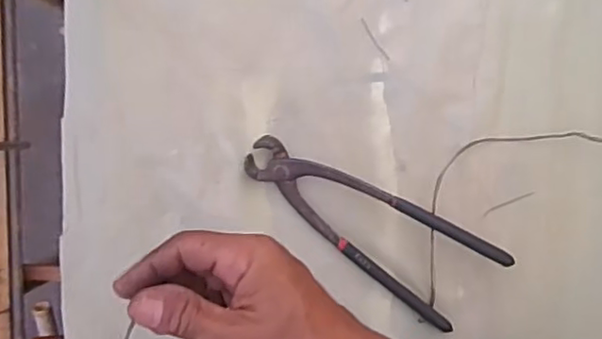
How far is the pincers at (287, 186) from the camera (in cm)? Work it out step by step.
Endpoints: (265, 135), (503, 266)
Real size ≈ 21.1 cm
Size in the image = √((503 - 265)² + (266 - 135)²) = 272 px
Focal length ≈ 630 px
Distance = focal length × real size / size in the image = 630 × 21.1 / 272 = 48.9 cm
